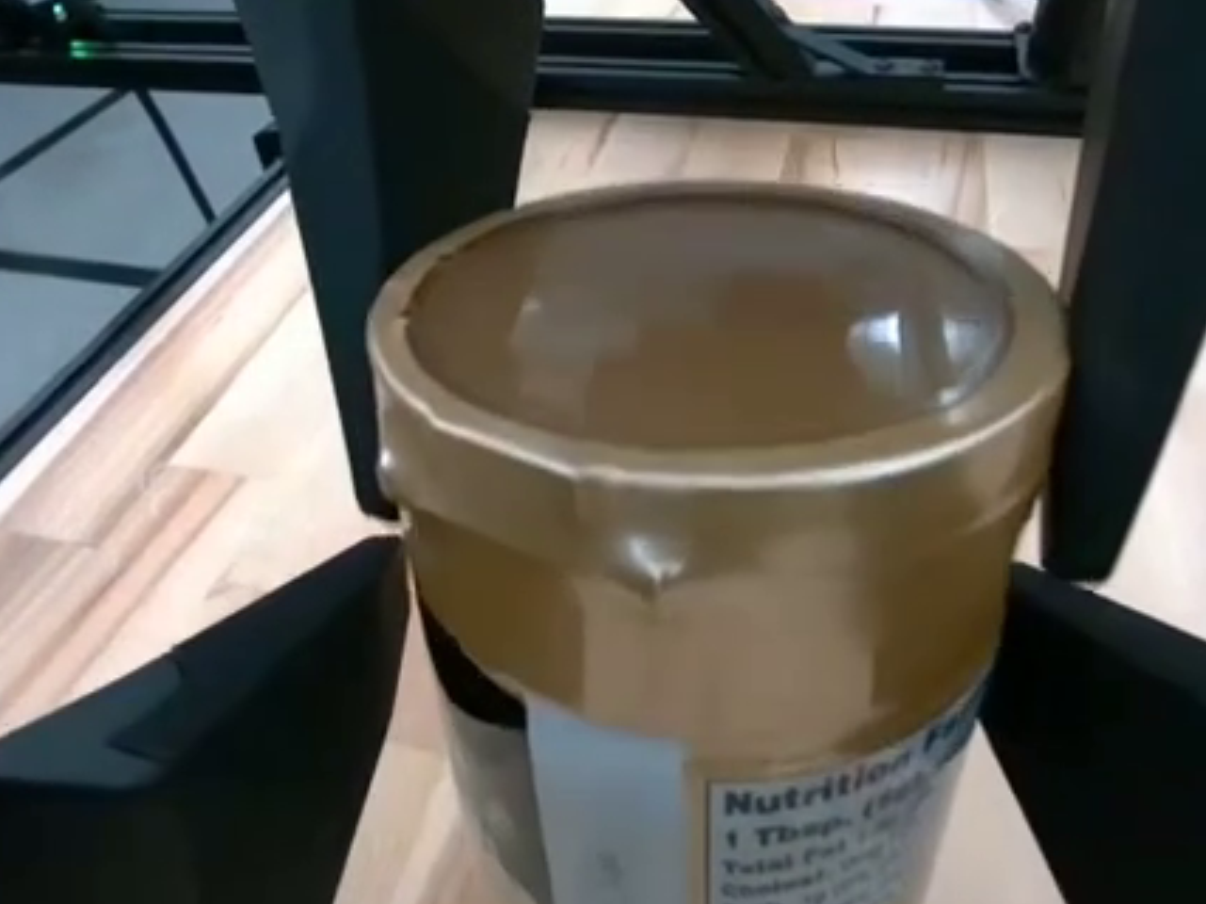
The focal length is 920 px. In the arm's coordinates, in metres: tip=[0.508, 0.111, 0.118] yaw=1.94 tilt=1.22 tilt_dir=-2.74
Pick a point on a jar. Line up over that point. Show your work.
Jar: at (724, 478)
Spot straight below the gripper: (688, 581)
Offset right in the image ≈ 0.001 m
Offset up in the image ≈ -0.030 m (measured parallel to the ground, though from here the point appears above the landing spot)
Image right, in the arm's axes = (cos(yaw), sin(yaw)) = (cos(1.94), sin(1.94)) = (-0.361, 0.933)
Image up, in the arm's axes = (-sin(yaw), cos(yaw)) = (-0.933, -0.361)
Move = offset right * image right + offset up * image up = 0.001 * (-0.361, 0.933) + (-0.030) * (-0.933, -0.361) = (0.028, 0.012) m
New position = tip + move = (0.508, 0.111) + (0.028, 0.012) = (0.536, 0.123) m
Length of the move = sqrt(0.028^2 + 0.012^2) = 0.030 m
Lined up before moving (within 0.02 m)? 0.030 >= 0.02, so no
